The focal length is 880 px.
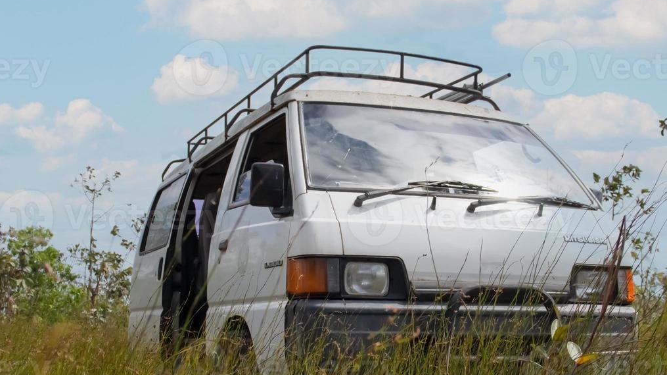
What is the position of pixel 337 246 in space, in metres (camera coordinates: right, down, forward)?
(0.02, 0.28, 4.12)

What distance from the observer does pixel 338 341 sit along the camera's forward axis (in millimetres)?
3871

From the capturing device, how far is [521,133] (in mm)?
5569

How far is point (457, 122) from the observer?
539cm

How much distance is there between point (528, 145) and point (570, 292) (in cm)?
131

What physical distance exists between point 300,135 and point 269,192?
691 millimetres

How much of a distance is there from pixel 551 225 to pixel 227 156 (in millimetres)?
2710

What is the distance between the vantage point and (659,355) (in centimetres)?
345

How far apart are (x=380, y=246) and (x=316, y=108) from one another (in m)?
1.22

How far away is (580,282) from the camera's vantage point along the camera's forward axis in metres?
4.44

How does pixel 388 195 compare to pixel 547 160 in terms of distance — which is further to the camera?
pixel 547 160

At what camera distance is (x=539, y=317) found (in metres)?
4.00

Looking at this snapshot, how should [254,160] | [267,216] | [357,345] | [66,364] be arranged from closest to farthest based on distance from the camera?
[66,364] → [357,345] → [267,216] → [254,160]

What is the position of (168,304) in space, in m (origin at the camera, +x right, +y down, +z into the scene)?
(-1.18, 0.84, 6.25)

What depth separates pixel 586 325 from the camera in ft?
10.3

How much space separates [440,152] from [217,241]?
153 centimetres

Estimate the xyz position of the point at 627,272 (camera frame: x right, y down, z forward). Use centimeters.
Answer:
(155, 45, 458)

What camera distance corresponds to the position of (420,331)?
3.94m

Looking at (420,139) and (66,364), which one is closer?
(66,364)

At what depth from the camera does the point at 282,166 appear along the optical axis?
14.6 ft

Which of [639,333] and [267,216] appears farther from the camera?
[267,216]

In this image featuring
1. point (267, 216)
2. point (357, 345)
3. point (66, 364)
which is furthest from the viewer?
point (267, 216)

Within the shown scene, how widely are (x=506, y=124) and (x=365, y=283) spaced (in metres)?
1.97
